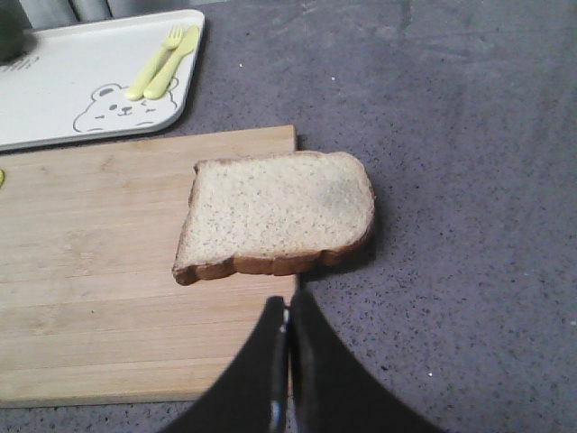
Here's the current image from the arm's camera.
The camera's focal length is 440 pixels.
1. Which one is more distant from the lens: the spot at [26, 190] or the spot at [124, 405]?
The spot at [26, 190] lies farther out.
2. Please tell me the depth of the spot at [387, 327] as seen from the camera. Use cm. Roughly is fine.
I'd estimate 28 centimeters.
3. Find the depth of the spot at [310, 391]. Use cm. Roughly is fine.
Estimated at 7 centimeters.
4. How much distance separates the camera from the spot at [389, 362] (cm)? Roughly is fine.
The depth is 27 centimeters.
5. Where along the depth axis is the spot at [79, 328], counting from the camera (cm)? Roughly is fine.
Somewhere near 30 centimeters.
